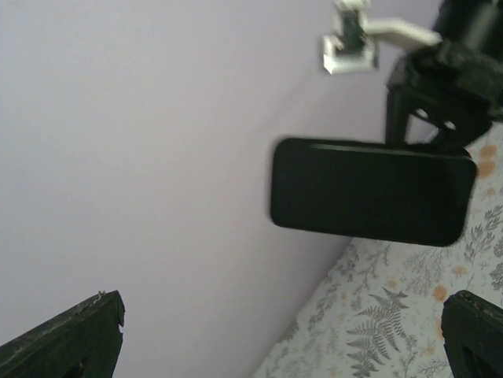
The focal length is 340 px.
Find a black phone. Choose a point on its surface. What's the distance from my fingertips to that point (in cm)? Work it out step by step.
Where the fingertips would meet: at (281, 311), depth ≈ 9.5 cm
Black phone: at (372, 190), depth ≈ 25.6 cm
Ahead = object depth − fingertip depth = 25.6 − 9.5 = 16.1 cm
Right of the fingertips ≈ 7.1 cm
Down from the fingertips ≈ -3.2 cm
Straight-line distance = √(ahead² + right² + down²) = √(16.1² + 7.1² + (-3.2)²) = 17.9 cm
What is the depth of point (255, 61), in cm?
54.2
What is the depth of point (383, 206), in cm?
25.9
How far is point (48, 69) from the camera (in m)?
0.42
